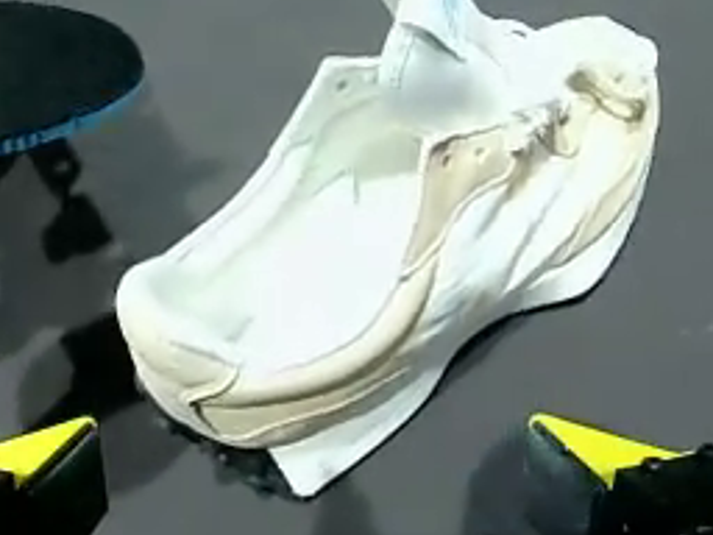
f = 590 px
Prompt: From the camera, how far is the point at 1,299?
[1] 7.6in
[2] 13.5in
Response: [2]

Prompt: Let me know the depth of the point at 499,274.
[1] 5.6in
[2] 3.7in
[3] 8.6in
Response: [3]

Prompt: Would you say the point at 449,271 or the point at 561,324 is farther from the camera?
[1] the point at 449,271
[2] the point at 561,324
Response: [2]

